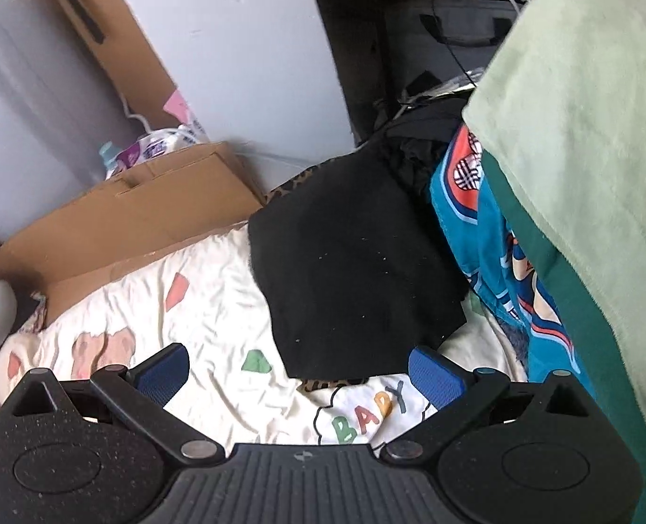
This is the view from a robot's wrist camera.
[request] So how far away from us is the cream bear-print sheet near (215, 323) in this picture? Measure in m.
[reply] 0.593 m
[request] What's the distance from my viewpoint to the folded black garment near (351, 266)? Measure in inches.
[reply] 19.5 in
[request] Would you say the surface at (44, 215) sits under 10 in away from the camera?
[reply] no
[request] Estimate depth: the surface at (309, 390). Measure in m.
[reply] 0.492 m
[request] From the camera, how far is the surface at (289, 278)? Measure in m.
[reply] 0.493 m
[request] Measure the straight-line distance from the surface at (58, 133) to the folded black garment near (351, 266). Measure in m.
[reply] 0.653 m
